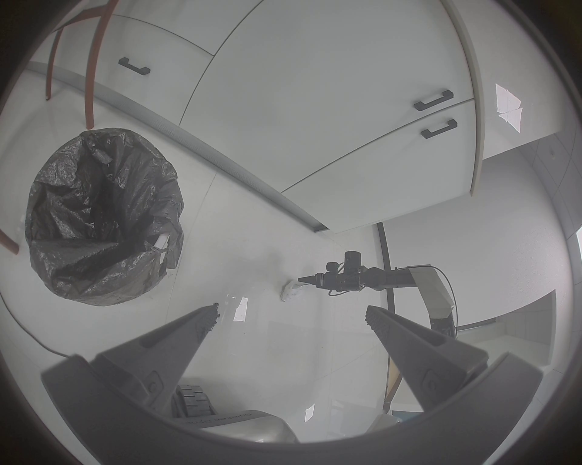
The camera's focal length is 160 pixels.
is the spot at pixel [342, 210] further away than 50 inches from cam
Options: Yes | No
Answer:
No
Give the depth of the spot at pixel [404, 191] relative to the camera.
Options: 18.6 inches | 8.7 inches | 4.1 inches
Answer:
18.6 inches
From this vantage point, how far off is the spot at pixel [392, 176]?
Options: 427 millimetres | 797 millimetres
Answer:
427 millimetres
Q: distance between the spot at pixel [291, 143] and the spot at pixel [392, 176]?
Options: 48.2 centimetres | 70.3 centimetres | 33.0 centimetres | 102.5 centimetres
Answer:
33.0 centimetres
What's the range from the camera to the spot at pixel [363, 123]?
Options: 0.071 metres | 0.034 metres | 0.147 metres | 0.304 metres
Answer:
0.304 metres
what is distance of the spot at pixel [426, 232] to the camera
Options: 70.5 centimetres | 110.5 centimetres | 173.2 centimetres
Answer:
173.2 centimetres
